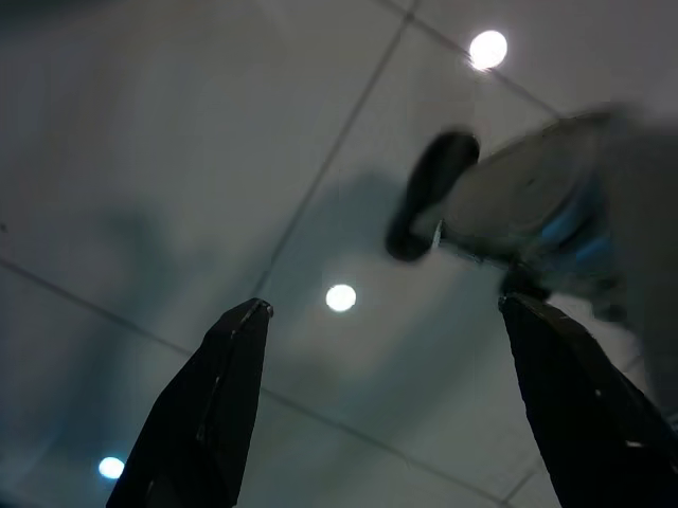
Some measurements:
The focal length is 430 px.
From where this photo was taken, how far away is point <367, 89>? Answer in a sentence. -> Point <367, 89> sits about 0.552m away.
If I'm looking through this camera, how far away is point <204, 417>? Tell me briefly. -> Roughly 0.069m.
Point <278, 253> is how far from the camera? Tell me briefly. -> Close to 0.607m.
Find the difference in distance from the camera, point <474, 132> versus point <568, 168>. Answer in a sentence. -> The gap is 0.369m.
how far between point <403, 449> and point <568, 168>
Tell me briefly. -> approx 0.618m
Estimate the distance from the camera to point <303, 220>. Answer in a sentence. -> The camera is 0.596m from point <303, 220>.
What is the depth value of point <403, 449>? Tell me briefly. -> Roughly 0.702m from the viewpoint.
